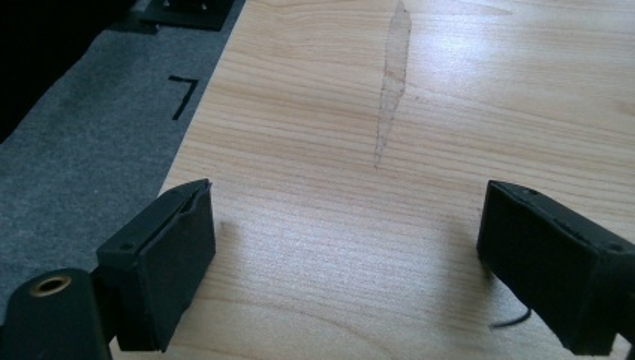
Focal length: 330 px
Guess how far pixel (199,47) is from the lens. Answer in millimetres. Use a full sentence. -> From the lens, pixel (199,47) is about 1156 millimetres away.
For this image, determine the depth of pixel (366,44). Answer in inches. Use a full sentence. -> From the viewpoint of this photo, pixel (366,44) is 5.7 inches away.
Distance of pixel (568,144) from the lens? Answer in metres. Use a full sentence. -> The z-distance from the camera to pixel (568,144) is 0.119 metres.
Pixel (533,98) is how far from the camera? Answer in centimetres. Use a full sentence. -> The estimated depth of pixel (533,98) from the camera is 12.9 centimetres.
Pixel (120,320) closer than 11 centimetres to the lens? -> Yes
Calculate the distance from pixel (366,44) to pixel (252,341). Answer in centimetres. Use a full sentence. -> As the crow flies, pixel (366,44) to pixel (252,341) is 12.5 centimetres.
